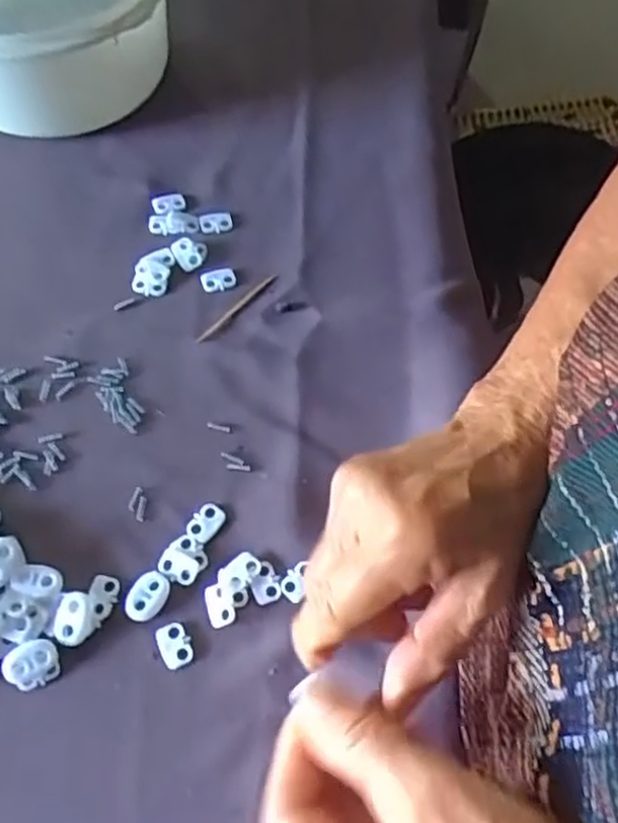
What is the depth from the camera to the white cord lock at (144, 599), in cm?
32.9
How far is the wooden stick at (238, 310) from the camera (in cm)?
40.3
